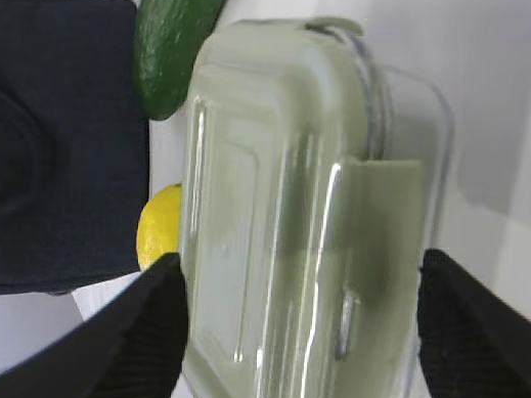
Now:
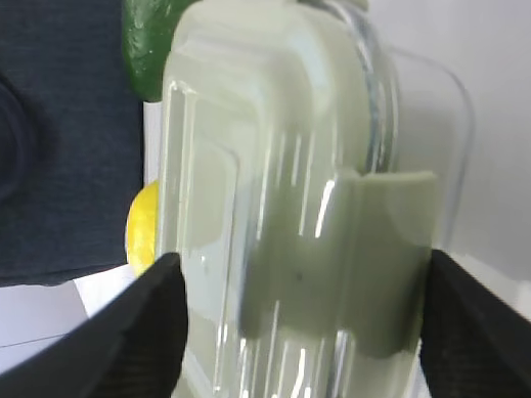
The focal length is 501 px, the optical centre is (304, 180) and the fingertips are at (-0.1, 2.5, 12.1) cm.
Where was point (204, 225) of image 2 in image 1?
[225, 215]
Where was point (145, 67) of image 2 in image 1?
[155, 88]
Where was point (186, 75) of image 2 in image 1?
[208, 90]
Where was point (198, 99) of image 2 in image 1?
[220, 110]
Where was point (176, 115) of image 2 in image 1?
[199, 124]
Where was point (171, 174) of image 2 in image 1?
[194, 175]
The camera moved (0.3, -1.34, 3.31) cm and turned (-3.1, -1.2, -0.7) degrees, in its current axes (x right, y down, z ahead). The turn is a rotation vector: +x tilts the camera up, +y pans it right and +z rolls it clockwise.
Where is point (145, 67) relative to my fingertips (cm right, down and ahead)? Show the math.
Match in image 1: (155, 88)
Lens distortion: small
Corrected for the turn = (155, 88) rotated by (3.1, 1.2, 0.7) degrees = (166, 59)
Parallax in x = 166 - 145 = 21 px
Pixels from centre = 166 - 304 = -138 px
Depth = (focal length * move right - pixels from centre * move ahead) / parallax = (501 * 0.3 - (-138) * 3.31) / 21 = (150.3 - (-456.78)) / 21 = 607.08 / 21 = 28.9 cm
Right of the camera = (x - centre x) * depth / focal length = (145 - 304) * 28.9 / 501 = -9.2 cm
Down from the camera = (y - centre y) * depth / focal length = (67 - 180) * 28.9 / 501 = -6.5 cm
From the fingertips = (right, down, depth) - fingertips = (-9.2, -6.5, 28.9) - (-0.1, 2.5, 12.1) = (-9.1, -9.0, 16.8) cm
Would closing now pinch that exact spot? no
